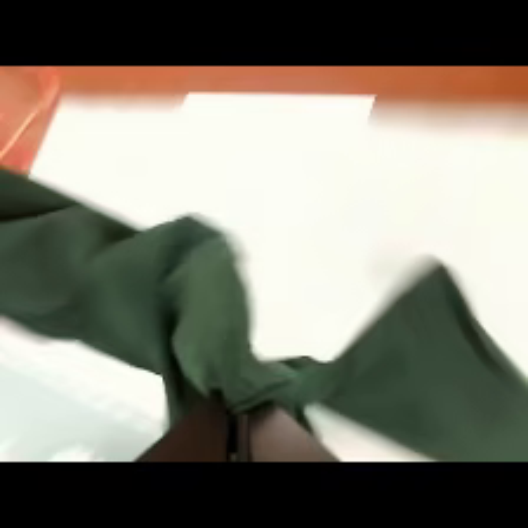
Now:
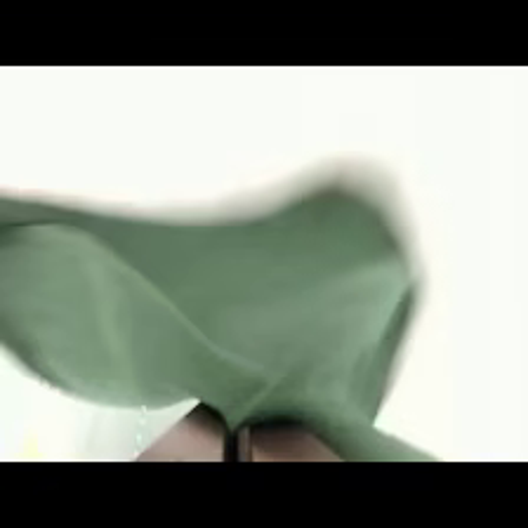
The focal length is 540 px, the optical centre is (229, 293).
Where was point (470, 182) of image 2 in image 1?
out of view
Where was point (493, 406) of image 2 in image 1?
out of view
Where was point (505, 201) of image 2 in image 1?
out of view
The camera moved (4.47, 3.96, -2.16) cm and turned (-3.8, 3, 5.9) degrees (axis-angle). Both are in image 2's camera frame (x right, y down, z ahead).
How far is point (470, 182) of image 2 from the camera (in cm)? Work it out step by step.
In image 1: out of view, so can't triangulate
Depth by eye ≈ 45.6 cm
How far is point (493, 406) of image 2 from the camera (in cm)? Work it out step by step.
In image 1: out of view, so can't triangulate
Depth by eye ≈ 44.0 cm
